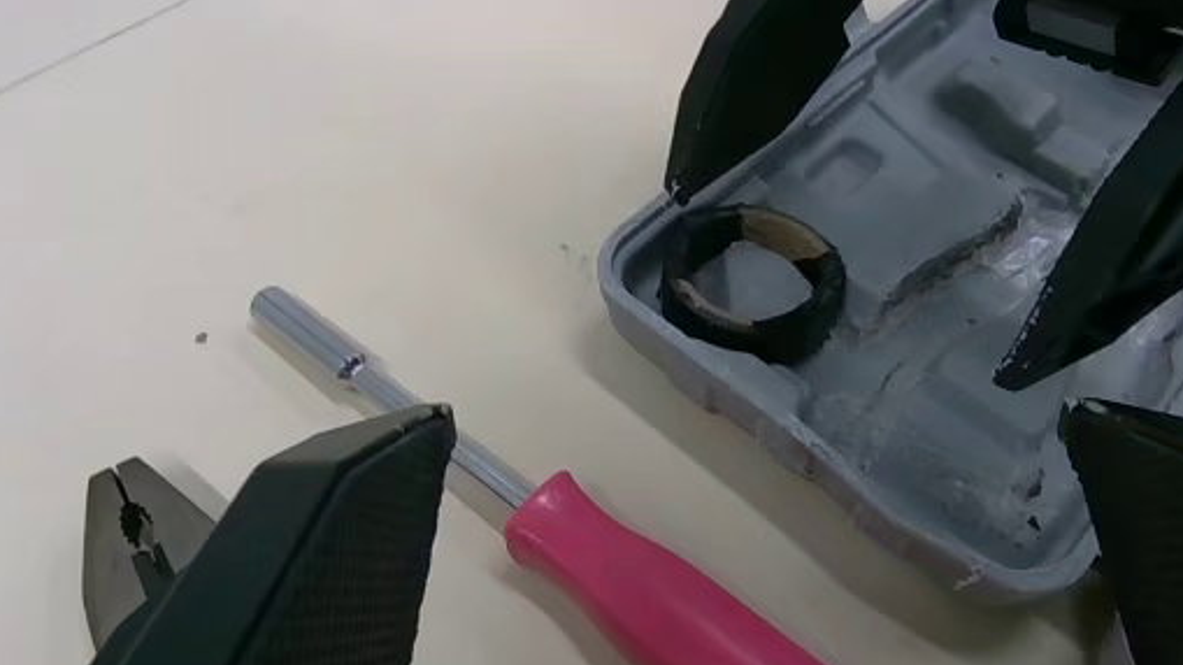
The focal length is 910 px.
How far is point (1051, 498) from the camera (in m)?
0.190
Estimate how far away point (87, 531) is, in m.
0.186
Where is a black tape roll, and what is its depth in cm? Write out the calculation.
Position in the image: (793, 335)
Endpoints: (665, 253), (840, 307)
Apparent size = √((840 − 665)² + (307 − 253)²) = 183 px
Physical size ≈ 4.2 cm
Distance from the camera = focal length × physical size ÷ apparent size = 910 × 4.2 ÷ 183 = 20.9 cm
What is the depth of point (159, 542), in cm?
18.0
